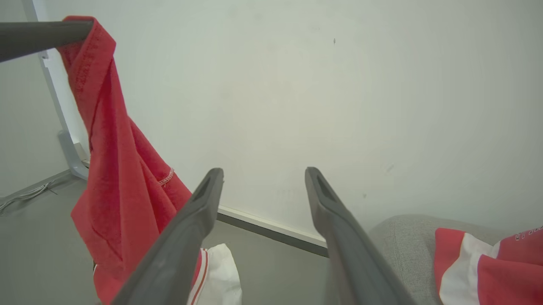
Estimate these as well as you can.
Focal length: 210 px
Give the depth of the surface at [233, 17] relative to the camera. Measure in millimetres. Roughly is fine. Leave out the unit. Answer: 449
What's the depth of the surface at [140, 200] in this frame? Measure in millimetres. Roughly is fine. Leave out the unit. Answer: 176
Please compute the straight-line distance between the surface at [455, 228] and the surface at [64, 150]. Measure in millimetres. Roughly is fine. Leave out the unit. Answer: 1218
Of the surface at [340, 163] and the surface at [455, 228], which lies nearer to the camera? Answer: surface at [455, 228]
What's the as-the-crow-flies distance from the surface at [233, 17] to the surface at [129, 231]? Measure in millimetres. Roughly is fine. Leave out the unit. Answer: 484
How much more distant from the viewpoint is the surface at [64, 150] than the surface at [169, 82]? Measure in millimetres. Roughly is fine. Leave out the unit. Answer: 193
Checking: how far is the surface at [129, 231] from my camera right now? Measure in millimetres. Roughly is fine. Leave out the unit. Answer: 171
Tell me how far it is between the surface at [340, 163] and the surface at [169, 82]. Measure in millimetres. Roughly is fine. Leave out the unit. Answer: 525
